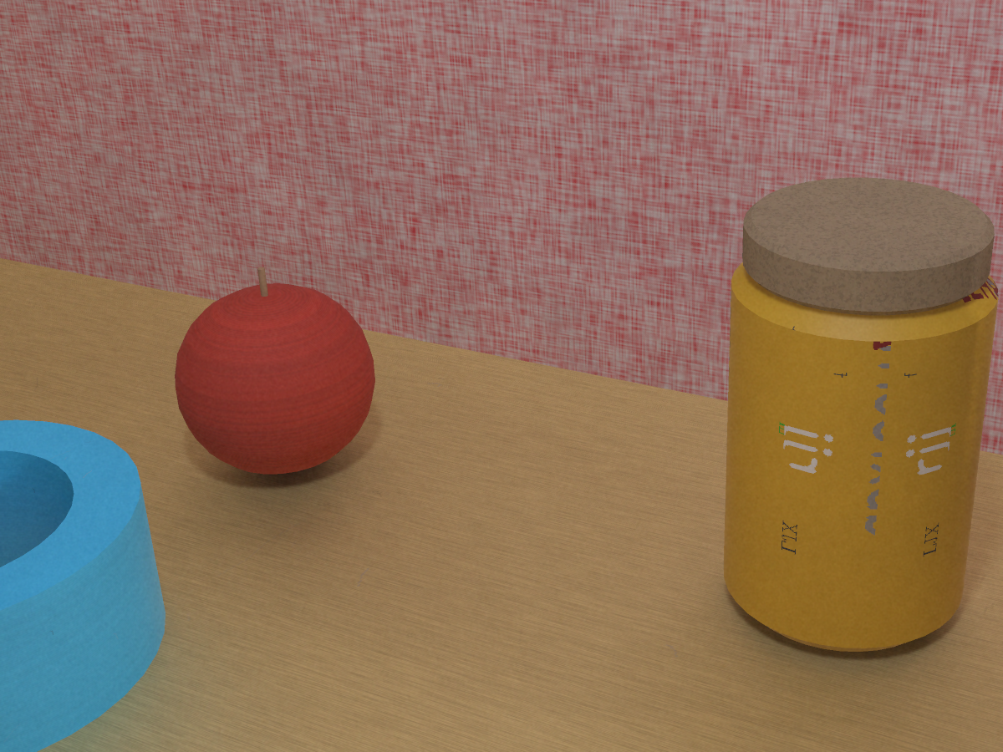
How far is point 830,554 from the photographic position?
1.309ft

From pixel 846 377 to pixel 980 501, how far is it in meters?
0.141

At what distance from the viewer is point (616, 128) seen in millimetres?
713

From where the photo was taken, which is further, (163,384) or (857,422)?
(163,384)

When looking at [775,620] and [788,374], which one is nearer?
[788,374]

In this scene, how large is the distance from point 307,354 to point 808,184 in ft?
0.585

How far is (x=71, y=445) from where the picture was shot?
452 millimetres

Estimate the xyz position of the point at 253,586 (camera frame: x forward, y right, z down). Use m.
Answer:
(0.463, -0.079, 0.067)

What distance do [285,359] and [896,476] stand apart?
20.8 cm

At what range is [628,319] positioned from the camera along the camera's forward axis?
758 mm

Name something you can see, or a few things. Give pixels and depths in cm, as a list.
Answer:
- jar (856, 409): 37.7 cm

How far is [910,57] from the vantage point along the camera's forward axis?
2.066 ft

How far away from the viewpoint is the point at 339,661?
0.427 metres

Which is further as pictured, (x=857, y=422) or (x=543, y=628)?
(x=543, y=628)

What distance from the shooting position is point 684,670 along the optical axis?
1.364ft

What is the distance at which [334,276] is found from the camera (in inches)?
33.17

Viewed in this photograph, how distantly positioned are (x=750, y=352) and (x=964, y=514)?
0.259ft

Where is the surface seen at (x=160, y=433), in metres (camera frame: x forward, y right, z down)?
(0.556, -0.131, 0.022)
